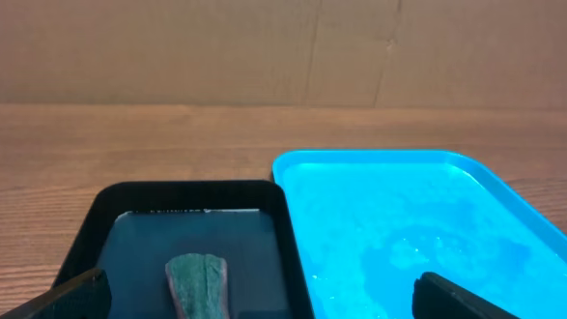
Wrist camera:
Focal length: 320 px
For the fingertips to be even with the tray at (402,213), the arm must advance 239 mm.
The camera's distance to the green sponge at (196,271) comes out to 251 mm.
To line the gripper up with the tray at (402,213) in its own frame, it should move 164 mm to the right and 129 mm down.
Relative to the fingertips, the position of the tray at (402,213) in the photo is higher.
